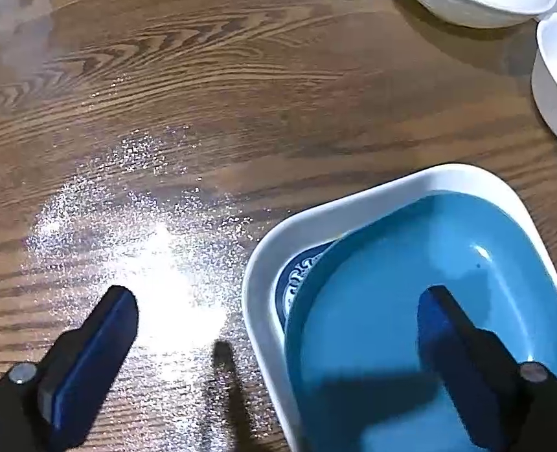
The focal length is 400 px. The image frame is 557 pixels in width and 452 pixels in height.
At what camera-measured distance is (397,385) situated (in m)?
0.164

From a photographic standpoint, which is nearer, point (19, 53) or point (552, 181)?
point (552, 181)

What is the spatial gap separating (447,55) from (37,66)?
30.2cm

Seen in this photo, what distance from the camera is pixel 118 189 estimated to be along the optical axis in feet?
0.679

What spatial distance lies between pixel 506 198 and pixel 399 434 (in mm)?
126

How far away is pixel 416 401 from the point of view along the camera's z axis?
161 mm

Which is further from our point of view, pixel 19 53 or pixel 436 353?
pixel 19 53

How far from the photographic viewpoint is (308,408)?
0.152 m

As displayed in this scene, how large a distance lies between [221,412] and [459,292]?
125mm

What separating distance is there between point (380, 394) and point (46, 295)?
174mm

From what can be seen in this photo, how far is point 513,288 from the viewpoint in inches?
6.73

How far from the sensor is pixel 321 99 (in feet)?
0.746

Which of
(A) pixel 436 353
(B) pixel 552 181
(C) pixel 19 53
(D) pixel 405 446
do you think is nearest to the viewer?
(A) pixel 436 353

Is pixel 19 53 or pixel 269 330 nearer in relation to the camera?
pixel 269 330

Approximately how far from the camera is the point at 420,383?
16.4cm

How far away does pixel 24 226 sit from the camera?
0.652ft

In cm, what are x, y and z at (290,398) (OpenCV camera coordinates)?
(0.5, 7.0, 14.9)

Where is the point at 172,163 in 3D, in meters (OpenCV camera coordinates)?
(-0.059, -0.034, 0.213)

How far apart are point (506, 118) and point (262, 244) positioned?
0.611 ft

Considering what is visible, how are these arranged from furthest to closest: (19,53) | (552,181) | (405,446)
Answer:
(19,53)
(552,181)
(405,446)

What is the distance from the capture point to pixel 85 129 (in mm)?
220

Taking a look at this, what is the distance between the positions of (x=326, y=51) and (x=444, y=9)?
87mm

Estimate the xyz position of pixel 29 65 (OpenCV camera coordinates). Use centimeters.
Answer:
(-19.1, -11.6, 24.0)
